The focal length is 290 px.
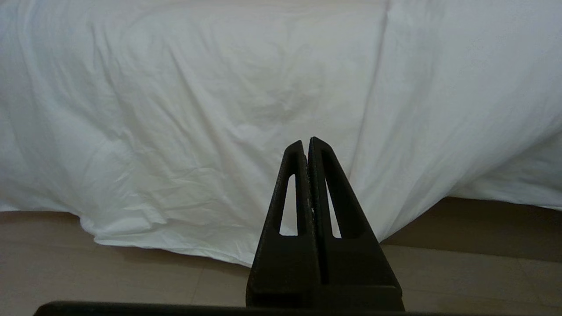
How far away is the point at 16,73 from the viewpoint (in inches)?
21.20

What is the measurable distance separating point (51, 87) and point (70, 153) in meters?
0.126

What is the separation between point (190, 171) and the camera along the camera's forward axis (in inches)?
20.05

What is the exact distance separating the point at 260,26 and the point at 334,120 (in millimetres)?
214

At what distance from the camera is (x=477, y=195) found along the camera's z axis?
536mm

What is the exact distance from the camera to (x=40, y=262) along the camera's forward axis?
0.785 meters

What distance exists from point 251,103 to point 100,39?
0.297 meters

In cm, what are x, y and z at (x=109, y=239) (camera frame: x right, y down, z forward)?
(-36.0, 16.2, 59.2)

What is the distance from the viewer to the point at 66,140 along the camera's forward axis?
54.4cm

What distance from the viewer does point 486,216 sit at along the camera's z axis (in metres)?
0.754

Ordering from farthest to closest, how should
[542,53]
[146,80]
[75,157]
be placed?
[75,157] → [146,80] → [542,53]

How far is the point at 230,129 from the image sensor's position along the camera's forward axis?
48.3 centimetres

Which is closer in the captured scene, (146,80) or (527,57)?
(527,57)

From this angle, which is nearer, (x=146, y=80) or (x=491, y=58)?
(x=491, y=58)

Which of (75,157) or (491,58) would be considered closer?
(491,58)

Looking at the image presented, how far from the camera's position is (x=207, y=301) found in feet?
2.251

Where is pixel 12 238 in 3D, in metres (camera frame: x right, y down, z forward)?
(-0.801, 0.226, 0.841)

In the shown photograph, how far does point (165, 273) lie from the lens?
0.749 metres

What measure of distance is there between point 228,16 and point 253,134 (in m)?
0.225

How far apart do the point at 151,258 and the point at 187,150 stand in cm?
44.4

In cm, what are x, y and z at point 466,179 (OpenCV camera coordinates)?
(27.2, 2.5, 41.5)

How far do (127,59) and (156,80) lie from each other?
66 mm

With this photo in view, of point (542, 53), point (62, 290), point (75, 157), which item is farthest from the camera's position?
point (62, 290)
